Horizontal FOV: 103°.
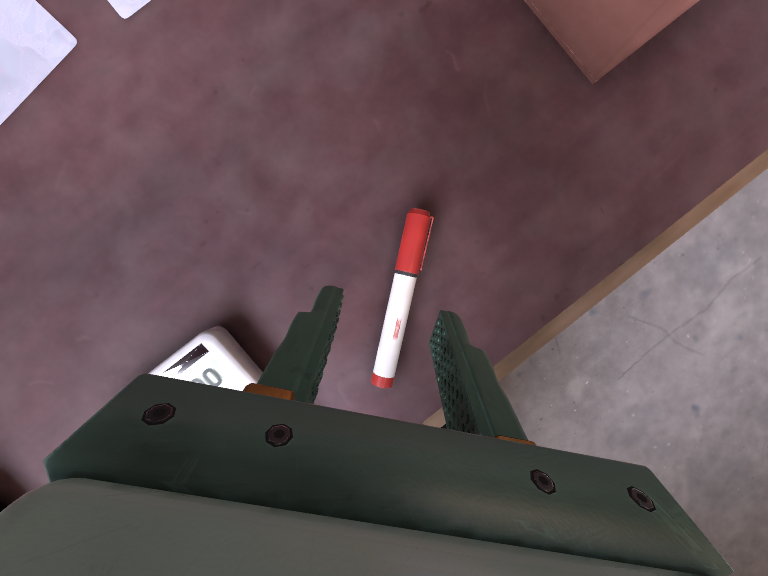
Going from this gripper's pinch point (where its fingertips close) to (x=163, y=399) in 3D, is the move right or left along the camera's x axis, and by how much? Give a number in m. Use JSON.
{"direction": "left", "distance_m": 0.042}

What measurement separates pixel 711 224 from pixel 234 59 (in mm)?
1357

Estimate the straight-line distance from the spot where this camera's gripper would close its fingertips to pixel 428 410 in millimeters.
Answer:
135

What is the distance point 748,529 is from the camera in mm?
1051

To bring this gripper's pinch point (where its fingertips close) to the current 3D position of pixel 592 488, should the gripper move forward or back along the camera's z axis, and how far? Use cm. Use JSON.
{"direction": "back", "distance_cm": 9.2}

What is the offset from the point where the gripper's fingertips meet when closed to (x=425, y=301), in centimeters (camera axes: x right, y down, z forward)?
(3.1, -0.3, 9.1)

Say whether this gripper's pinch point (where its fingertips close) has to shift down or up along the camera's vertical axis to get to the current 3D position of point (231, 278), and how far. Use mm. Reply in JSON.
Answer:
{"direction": "up", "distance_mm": 21}

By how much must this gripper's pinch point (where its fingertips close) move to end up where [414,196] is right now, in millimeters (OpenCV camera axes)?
(22, -85, 84)

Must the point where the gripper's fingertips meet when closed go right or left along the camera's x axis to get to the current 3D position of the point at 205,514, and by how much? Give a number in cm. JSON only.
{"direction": "left", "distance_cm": 2.6}

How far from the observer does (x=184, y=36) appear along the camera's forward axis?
21.7cm

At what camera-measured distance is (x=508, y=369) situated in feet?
0.838

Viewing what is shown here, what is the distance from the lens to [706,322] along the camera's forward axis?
983mm

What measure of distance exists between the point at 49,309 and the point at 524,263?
0.362 metres

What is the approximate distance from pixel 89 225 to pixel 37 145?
6.4 cm

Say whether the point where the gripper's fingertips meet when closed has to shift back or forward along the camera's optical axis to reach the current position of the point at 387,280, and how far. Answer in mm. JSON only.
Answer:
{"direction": "forward", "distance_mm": 88}

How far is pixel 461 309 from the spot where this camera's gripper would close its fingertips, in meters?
0.111

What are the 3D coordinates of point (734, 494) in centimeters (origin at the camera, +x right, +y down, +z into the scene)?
(119.1, 70.2, 103.7)

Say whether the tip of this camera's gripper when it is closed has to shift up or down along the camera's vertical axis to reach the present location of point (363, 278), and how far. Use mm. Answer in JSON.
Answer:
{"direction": "up", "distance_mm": 21}

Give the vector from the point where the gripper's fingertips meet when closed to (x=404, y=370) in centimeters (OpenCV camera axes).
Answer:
(1.5, 5.3, 9.4)

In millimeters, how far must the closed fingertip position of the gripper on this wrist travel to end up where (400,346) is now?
86
